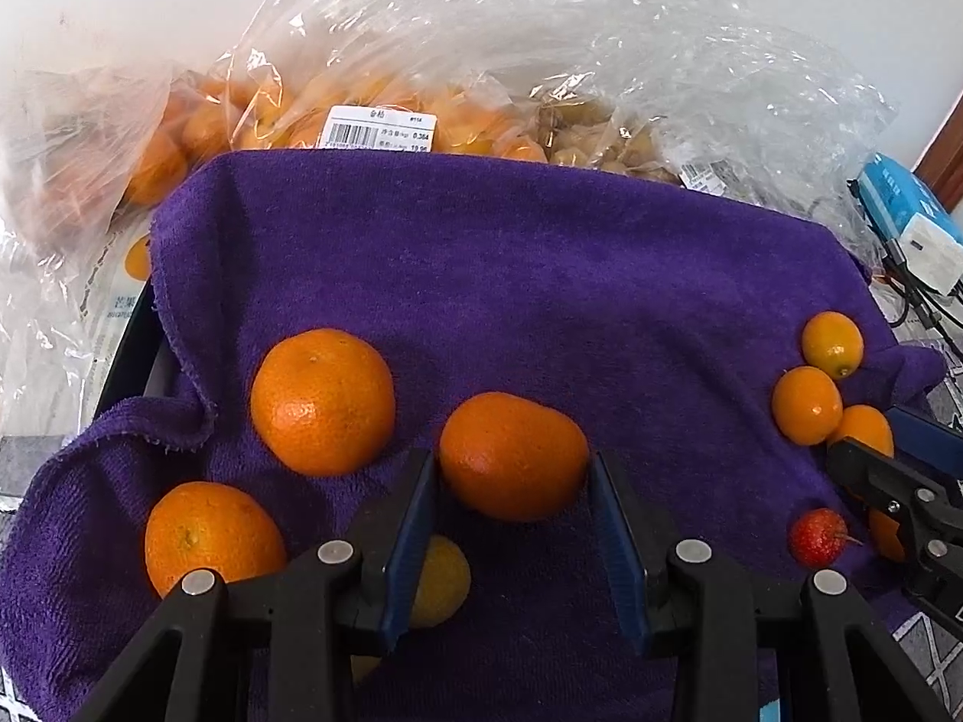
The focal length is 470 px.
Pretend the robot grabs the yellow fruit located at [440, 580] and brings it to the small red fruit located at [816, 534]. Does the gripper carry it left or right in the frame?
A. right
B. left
A.
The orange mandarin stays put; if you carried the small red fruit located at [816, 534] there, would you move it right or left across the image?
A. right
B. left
B.
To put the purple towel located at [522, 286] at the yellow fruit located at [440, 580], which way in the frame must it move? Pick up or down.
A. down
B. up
A.
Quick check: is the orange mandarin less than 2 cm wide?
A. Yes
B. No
B.
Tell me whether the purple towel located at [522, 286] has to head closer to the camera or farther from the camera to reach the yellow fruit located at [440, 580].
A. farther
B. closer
B.
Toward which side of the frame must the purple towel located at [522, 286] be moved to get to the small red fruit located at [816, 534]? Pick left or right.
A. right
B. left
A.
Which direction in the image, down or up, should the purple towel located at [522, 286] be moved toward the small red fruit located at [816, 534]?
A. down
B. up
A.
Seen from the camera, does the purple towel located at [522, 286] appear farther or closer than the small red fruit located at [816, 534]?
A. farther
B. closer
A.
